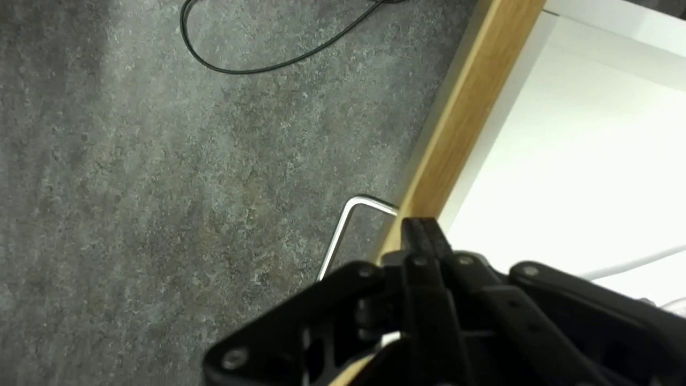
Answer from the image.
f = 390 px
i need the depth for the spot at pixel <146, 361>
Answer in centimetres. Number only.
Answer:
146.5
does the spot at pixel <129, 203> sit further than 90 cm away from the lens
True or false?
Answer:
true
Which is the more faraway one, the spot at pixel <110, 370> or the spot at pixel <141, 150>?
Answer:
spot at pixel <110, 370>
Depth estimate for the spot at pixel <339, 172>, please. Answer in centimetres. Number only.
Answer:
106.0
